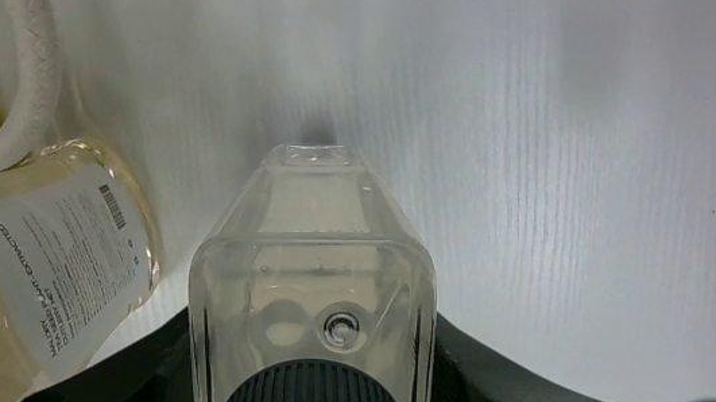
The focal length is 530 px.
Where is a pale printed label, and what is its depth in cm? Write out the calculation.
Pixel: (64, 244)
Endpoints: (45, 187), (101, 341)
Apparent size = √((101 − 45)² + (341 − 187)²) = 164 px
Actual size ≈ 6.5 cm
Distance = focal length × actual size ÷ apparent size = 530 × 6.5 ÷ 164 = 21.0 cm
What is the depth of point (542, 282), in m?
0.286
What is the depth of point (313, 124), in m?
0.270
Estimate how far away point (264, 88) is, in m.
0.266
